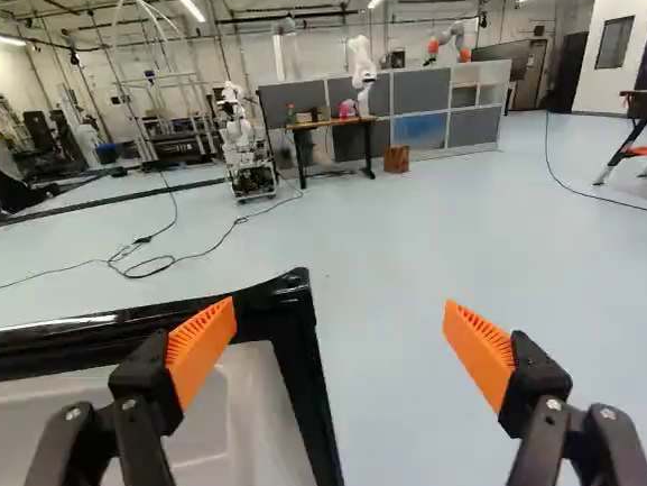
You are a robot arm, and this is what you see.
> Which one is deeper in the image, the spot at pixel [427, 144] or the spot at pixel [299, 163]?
the spot at pixel [427, 144]
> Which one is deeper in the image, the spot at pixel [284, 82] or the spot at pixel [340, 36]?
the spot at pixel [340, 36]
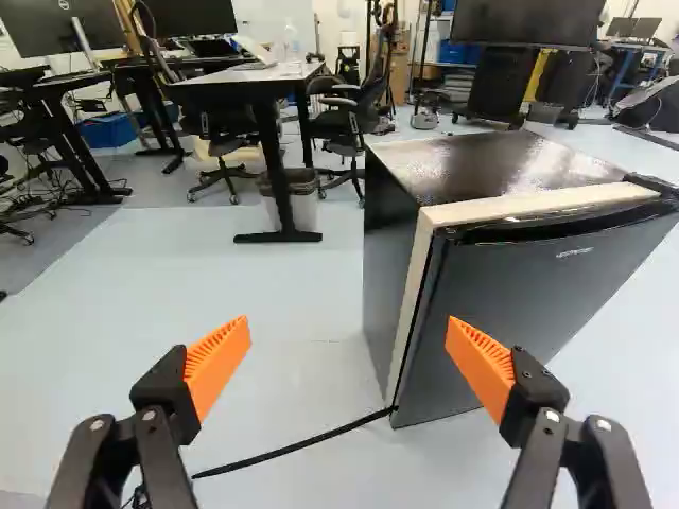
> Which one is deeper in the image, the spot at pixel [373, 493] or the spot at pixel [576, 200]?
the spot at pixel [373, 493]
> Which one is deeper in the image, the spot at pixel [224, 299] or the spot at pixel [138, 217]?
the spot at pixel [138, 217]
